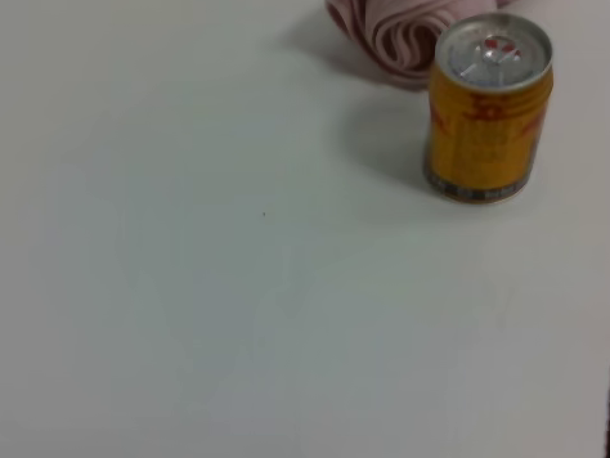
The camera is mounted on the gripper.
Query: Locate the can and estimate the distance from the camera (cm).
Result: (487, 108), 40.0 cm
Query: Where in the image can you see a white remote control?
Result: White remote control not visible
